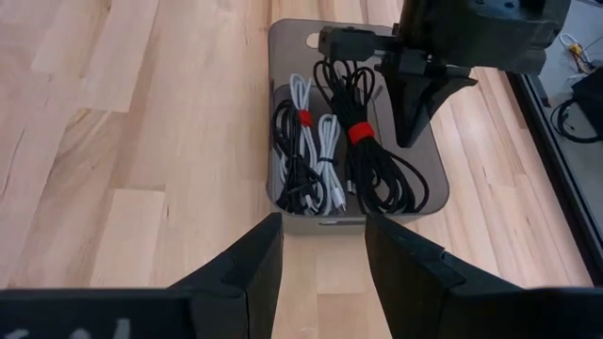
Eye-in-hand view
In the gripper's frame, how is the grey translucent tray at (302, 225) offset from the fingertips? left by 8mm; down by 90mm; forward by 153mm
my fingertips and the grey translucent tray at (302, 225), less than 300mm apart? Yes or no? yes
